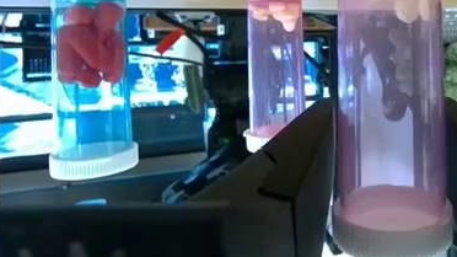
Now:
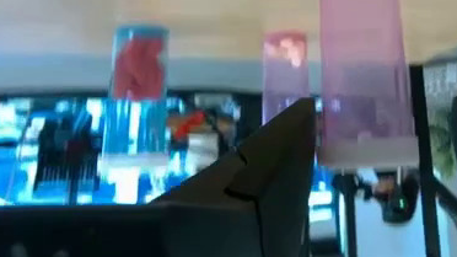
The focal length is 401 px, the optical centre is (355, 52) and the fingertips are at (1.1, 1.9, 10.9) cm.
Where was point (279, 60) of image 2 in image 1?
[267, 23]
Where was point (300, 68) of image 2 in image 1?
[293, 31]
